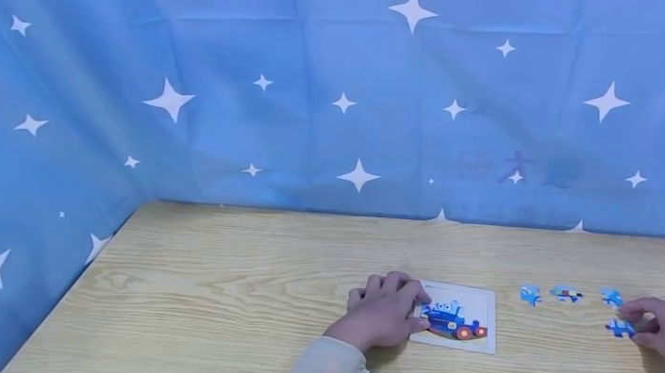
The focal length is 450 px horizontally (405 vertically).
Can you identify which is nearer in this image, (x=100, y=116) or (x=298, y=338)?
(x=298, y=338)

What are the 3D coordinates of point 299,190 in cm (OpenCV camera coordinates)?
(-5.0, 0.8, 73.4)

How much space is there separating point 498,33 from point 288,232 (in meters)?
0.443

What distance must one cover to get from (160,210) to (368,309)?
42.4cm

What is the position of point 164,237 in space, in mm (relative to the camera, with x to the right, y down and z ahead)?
(-247, 87, 723)

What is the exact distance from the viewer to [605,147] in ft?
2.023

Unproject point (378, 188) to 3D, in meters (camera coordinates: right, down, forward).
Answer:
(0.074, 0.003, 0.715)

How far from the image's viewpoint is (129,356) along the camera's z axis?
0.554 m

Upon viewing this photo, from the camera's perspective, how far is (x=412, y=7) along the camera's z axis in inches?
21.85

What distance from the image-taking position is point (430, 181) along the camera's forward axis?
705mm

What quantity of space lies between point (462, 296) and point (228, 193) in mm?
412

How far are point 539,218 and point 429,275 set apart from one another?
23.4 cm

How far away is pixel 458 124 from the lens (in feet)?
2.135

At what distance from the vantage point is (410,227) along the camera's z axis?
723 millimetres

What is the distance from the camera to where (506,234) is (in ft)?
2.318

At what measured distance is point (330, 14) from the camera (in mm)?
584

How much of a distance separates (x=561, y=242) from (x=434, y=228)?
216 millimetres

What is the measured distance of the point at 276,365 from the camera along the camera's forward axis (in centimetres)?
53.6

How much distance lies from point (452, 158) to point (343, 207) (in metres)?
0.199
